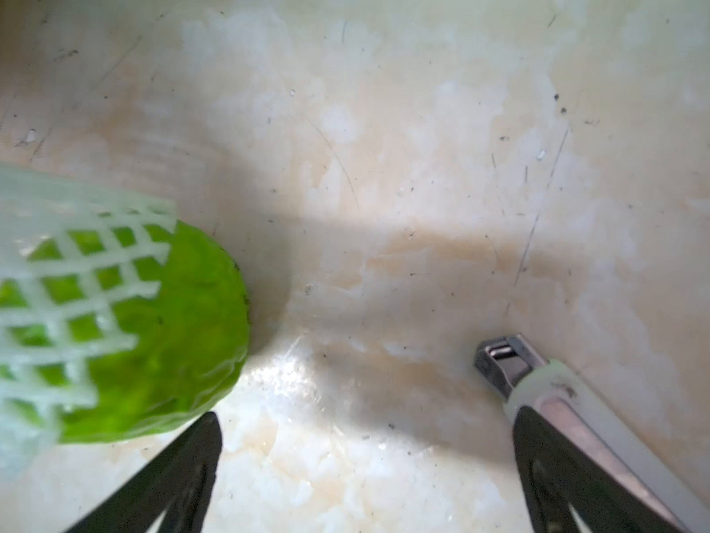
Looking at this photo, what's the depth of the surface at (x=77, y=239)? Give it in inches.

3.0in

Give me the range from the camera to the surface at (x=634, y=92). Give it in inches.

4.2in

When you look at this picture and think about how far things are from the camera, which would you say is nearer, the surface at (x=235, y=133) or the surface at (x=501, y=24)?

the surface at (x=501, y=24)

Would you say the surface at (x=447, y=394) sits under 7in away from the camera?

yes

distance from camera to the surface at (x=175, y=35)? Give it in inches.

5.7in

